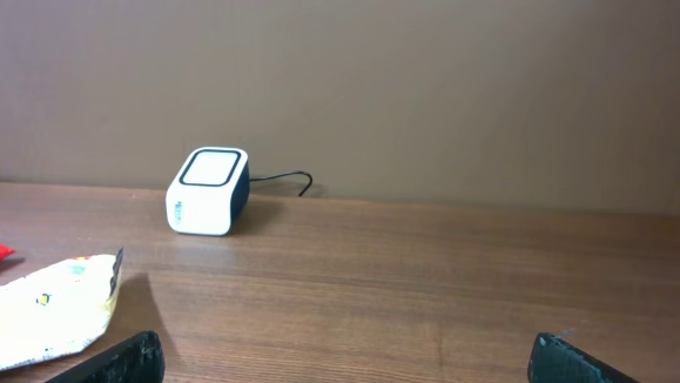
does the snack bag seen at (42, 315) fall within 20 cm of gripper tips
no
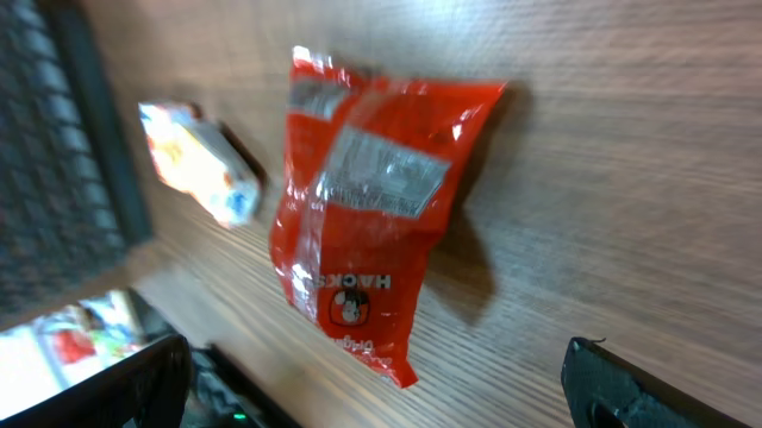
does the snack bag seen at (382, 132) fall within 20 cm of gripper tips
yes
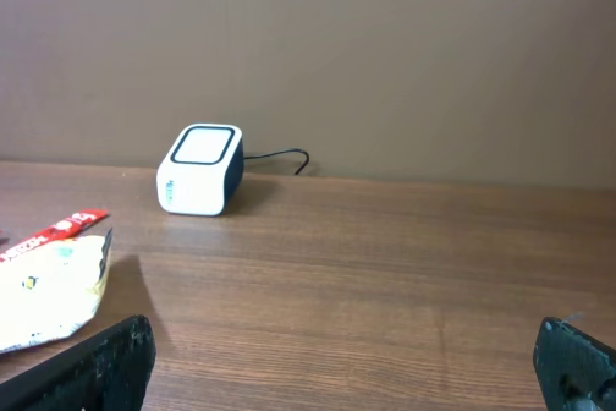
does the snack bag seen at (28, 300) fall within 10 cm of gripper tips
no
